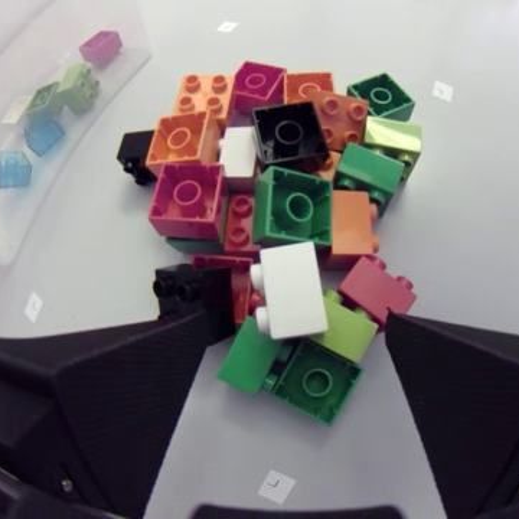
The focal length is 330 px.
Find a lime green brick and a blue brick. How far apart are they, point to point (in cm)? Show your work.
Lime green brick: pixel (346, 338), depth ~ 13.3 cm
Blue brick: pixel (42, 130), depth ~ 17.2 cm
Offset across the image ~ 23.4 cm
Depth offset = 17.2 - 13.3 = 3.9 cm
Distance = sqrt(offset across the image**2 + depth offset**2) = sqrt(23.4**2 + 3.9**2) = 23.7 cm
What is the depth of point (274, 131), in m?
0.158
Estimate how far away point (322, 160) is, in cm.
15.3
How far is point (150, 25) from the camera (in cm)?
26.4
